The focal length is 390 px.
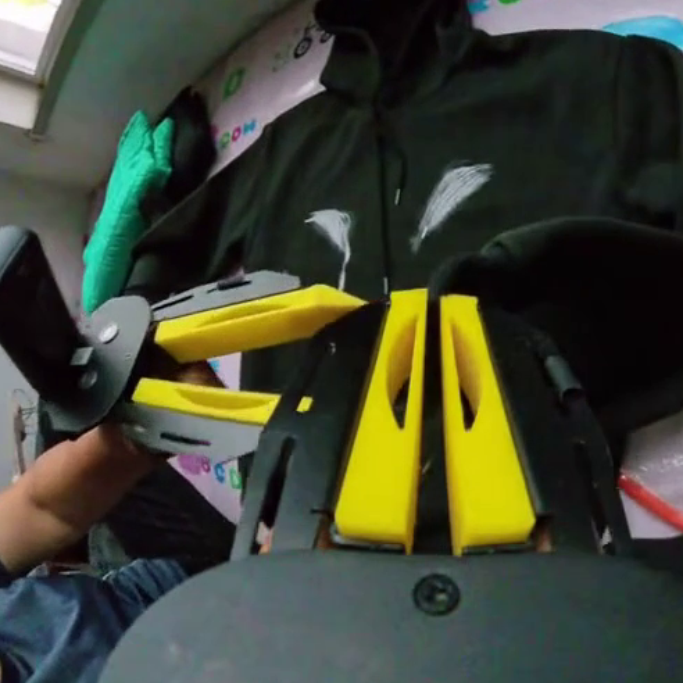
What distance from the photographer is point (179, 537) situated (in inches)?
20.73

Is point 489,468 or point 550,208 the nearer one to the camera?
point 489,468

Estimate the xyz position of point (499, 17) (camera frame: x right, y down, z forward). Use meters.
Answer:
(0.174, -0.401, 0.346)

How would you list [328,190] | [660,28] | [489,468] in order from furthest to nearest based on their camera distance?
[328,190], [660,28], [489,468]

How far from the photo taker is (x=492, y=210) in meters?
0.350

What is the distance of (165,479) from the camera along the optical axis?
0.596 m

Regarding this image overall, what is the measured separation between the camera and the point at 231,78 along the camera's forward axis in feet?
2.594

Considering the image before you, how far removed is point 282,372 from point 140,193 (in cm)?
52.9

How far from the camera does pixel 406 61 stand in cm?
40.0

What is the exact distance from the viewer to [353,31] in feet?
1.441

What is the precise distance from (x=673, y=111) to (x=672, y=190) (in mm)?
87

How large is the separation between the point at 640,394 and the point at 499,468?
0.261 m

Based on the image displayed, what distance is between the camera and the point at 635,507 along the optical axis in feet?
0.870

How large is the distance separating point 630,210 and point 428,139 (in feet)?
0.802

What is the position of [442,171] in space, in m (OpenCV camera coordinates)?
(0.106, -0.188, 0.392)

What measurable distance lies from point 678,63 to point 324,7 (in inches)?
18.83

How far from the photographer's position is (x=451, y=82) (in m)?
0.370

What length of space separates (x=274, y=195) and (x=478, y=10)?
401 millimetres

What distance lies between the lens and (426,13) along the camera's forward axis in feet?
1.196

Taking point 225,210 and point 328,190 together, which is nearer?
point 328,190

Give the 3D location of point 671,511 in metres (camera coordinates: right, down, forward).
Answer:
(0.274, 0.164, 0.243)

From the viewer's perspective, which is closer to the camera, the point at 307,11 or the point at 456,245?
the point at 456,245

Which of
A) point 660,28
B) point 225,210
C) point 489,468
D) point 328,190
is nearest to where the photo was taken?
point 489,468
